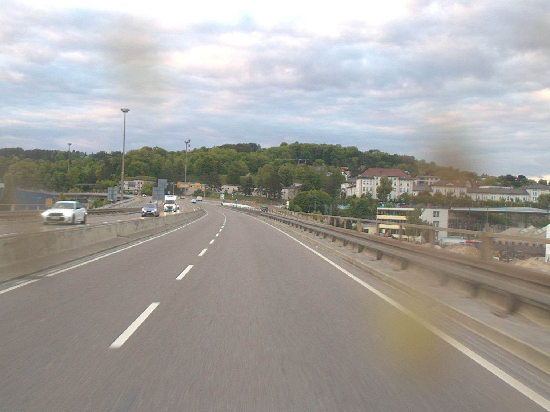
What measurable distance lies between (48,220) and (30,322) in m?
31.2

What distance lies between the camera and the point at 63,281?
1171cm

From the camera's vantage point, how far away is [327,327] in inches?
293

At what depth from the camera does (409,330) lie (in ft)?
24.1

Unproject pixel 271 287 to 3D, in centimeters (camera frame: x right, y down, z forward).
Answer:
(-6, 146, 1105)

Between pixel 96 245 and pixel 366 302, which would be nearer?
pixel 366 302

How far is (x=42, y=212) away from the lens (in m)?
42.8

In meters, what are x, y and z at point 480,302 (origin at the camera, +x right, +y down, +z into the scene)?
(2.96, 1.33, 8.57)

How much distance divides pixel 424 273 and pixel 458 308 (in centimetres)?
364

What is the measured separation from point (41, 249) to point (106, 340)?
9.68 m

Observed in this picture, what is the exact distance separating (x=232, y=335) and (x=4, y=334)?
8.75 ft

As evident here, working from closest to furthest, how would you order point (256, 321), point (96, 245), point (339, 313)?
point (256, 321) → point (339, 313) → point (96, 245)

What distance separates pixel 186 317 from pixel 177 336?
1168mm

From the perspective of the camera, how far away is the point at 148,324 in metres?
7.58

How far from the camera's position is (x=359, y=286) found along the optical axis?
11.4m

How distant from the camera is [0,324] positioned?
738 centimetres

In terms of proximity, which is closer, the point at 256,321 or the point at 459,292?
the point at 256,321

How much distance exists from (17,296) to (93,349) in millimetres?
4125

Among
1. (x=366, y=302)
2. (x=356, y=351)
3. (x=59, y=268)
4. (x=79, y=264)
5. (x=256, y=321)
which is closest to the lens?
(x=356, y=351)

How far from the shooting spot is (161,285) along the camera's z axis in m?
11.1

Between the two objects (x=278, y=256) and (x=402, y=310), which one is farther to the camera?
(x=278, y=256)

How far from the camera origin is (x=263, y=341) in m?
6.65

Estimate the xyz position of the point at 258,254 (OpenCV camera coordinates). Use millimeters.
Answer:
(-531, 1470, 18573)
